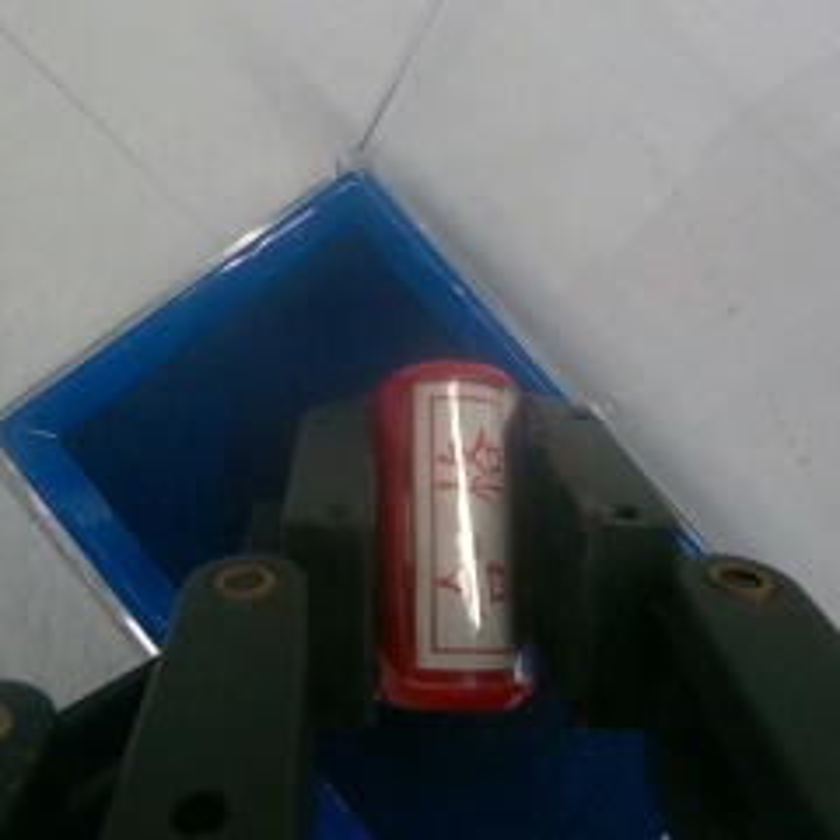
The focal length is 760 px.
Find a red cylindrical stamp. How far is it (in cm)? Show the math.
Position in the image: (453, 663)
Edge pixels: (447, 362), (455, 708)
Size in pixels = √((455 − 447)² + (708 − 362)²) = 346 px
Actual size ≈ 4.0 cm
Distance from the camera = focal length × actual size ÷ size in pixels = 760 × 4.0 ÷ 346 = 8.8 cm
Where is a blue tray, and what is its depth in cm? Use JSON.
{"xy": [148, 446], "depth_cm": 13.2}
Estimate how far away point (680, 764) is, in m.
0.070
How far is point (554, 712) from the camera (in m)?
0.130
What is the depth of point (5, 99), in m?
0.160
